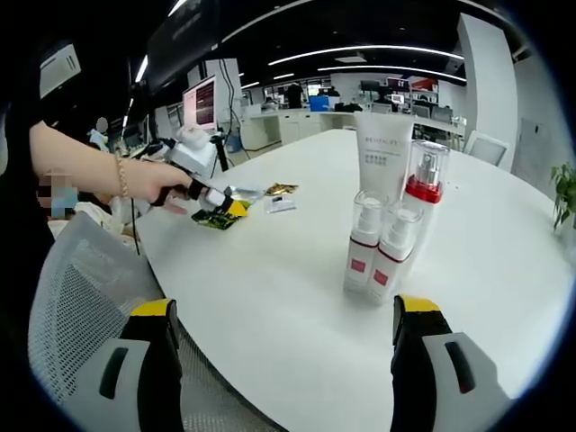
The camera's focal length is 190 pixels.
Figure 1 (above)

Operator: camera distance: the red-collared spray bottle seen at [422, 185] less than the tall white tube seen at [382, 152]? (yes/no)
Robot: yes
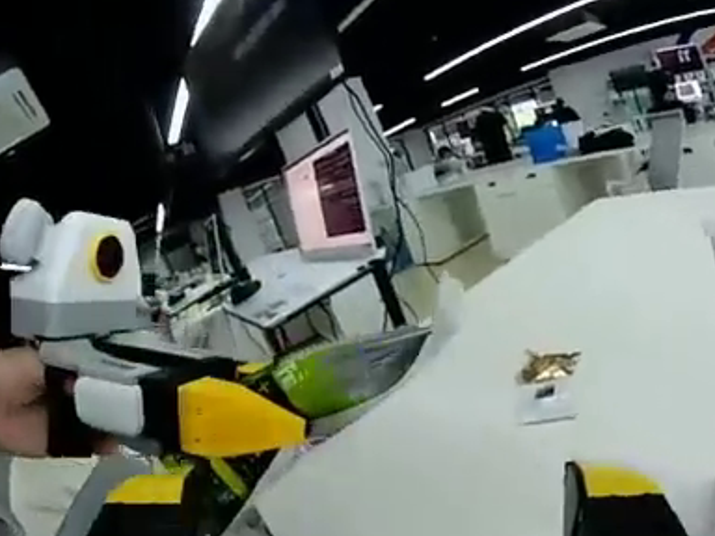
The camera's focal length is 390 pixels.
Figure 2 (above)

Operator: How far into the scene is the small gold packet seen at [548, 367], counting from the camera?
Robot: approx. 400 millimeters
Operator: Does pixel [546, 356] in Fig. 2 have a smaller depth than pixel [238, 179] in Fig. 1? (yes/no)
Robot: yes
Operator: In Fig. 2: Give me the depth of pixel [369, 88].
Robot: approx. 5135 millimeters
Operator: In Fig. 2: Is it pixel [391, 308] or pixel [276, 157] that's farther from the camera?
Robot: pixel [276, 157]
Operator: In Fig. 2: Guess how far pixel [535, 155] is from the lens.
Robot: approx. 2638 millimeters
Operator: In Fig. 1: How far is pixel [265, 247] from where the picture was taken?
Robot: approx. 296 millimeters
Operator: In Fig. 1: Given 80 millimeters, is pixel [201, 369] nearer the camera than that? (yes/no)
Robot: no
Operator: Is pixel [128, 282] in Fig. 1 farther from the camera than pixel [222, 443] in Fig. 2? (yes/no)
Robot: yes
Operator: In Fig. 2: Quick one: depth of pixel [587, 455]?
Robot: approx. 256 millimeters
